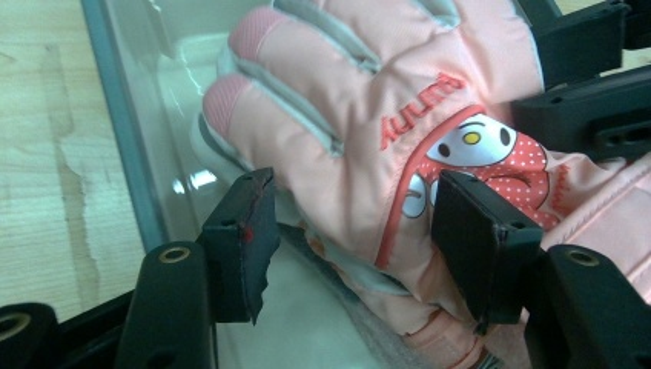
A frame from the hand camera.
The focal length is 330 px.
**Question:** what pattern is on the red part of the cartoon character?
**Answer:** small white polka dots

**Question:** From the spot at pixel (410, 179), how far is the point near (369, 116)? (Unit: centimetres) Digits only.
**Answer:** 2.2

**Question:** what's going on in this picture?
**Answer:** black gripper fingers are around a padded pink glove with a cartoon character on it, lying in a clear-looking container on a wooden surface.

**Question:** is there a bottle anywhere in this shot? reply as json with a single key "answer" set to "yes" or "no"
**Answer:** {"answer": "no"}

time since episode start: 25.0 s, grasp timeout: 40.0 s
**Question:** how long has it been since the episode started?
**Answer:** it's been 25.0 s since the episode started.

